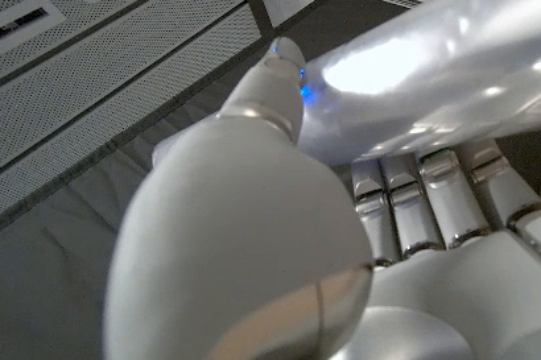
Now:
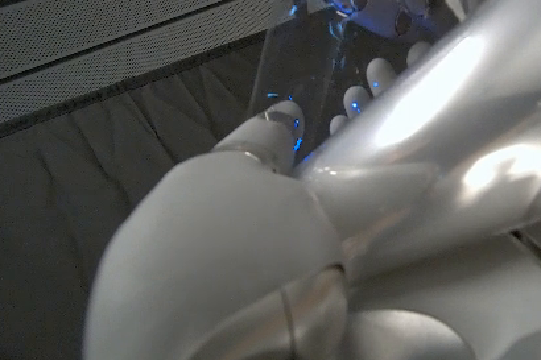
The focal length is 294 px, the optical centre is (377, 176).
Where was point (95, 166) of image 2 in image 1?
[105, 228]
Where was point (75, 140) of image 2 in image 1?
[79, 208]
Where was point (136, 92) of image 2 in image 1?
[128, 147]
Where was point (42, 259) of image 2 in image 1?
[76, 332]
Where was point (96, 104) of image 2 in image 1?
[91, 168]
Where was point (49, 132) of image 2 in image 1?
[51, 208]
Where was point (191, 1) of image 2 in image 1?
[158, 48]
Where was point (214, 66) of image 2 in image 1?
[198, 100]
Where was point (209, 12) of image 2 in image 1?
[177, 54]
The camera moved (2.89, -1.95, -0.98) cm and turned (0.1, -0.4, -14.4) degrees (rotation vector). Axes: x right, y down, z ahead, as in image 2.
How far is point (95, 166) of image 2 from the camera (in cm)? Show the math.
Same point in image 1: (105, 228)
Lens distortion: small
Without the rotation = (105, 228) rotated by (-0.1, 0.4, 14.4) degrees = (104, 160)
Shift in x = 104 - 95 = 9 px, too small to triangulate
Depth by eye ~ 53.4 cm
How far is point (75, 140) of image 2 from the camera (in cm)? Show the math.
Same point in image 1: (79, 208)
Lens distortion: small
Without the rotation = (79, 208) rotated by (-0.1, 0.4, 14.4) degrees = (84, 134)
Shift in x = 84 - 75 = 9 px, too small to triangulate
Depth by eye ~ 55.5 cm
